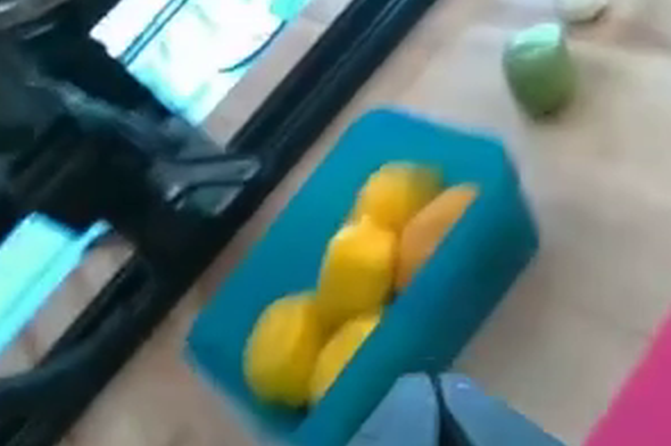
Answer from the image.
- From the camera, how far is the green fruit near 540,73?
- approximately 42.9 cm
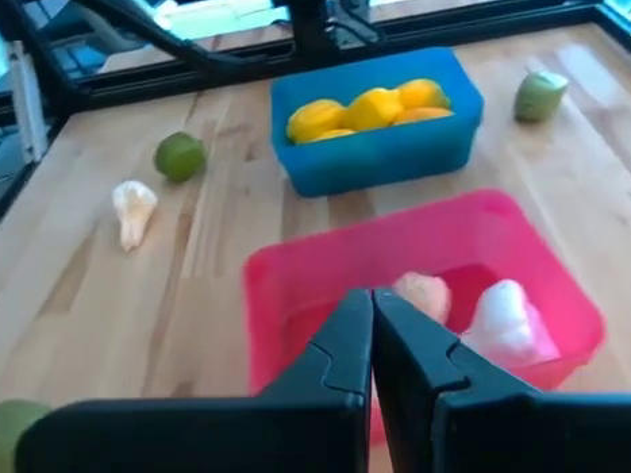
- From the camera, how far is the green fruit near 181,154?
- approximately 45.0 cm
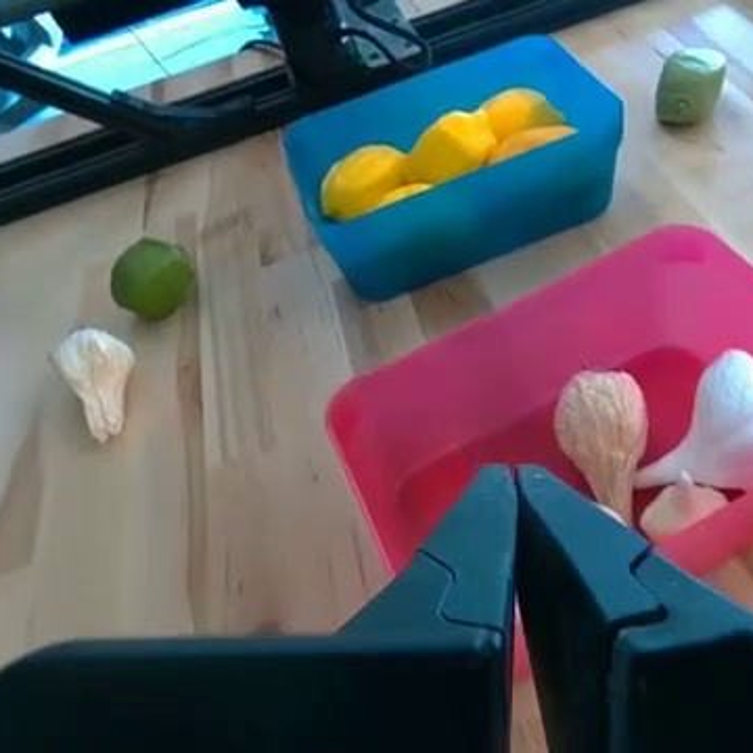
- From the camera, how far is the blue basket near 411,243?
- approximately 37.9 cm
